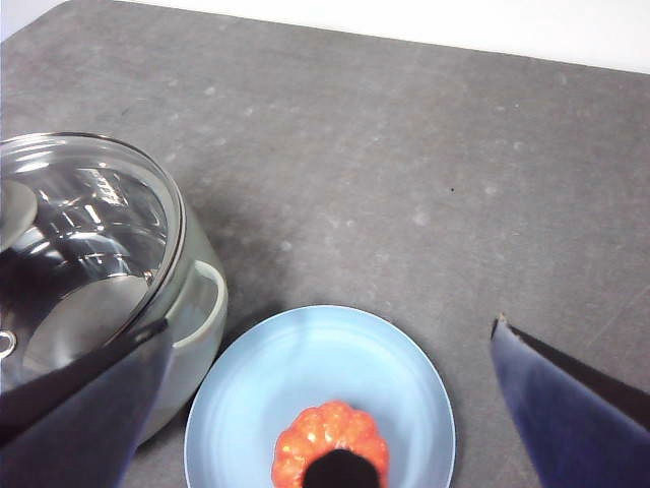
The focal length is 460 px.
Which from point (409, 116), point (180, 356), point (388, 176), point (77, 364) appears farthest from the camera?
point (409, 116)

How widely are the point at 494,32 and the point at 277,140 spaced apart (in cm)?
34.9

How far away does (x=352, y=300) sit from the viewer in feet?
1.416

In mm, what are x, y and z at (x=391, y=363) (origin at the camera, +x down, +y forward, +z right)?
(101, 383, 49)

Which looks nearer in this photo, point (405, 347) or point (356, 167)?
point (405, 347)

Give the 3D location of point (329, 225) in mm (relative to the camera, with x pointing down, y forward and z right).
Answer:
(-19, 488, -4)

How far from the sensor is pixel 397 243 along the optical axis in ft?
1.536

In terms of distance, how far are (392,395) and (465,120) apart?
365mm

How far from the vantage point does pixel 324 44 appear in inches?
27.91

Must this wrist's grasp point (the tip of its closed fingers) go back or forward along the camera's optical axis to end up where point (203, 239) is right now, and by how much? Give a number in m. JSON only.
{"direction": "forward", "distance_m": 0.218}

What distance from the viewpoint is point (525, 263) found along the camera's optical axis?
44.3cm

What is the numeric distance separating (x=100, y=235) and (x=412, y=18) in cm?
52.7

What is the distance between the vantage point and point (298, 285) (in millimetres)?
445

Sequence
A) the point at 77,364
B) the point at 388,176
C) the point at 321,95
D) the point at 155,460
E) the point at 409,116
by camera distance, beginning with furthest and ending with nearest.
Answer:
the point at 321,95 > the point at 409,116 > the point at 388,176 > the point at 155,460 > the point at 77,364

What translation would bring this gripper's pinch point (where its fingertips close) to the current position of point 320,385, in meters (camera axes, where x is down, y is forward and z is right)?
(0.094, 0.249, -0.011)

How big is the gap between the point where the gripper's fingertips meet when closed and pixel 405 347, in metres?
0.258

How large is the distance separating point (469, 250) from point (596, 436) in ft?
1.247

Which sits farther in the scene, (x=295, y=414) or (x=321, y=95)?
(x=321, y=95)

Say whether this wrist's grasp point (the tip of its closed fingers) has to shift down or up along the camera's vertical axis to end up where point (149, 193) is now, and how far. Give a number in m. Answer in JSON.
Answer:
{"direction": "up", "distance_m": 0.066}

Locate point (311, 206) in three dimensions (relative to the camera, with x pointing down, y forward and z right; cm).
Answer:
(-4.0, 50.6, -2.4)

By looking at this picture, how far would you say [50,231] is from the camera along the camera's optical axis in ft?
1.353

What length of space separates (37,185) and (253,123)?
0.914 ft

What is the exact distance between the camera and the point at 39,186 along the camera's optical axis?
1.286 ft

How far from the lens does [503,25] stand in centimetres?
63.8

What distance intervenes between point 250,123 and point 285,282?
0.841 feet

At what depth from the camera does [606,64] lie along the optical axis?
0.627 metres
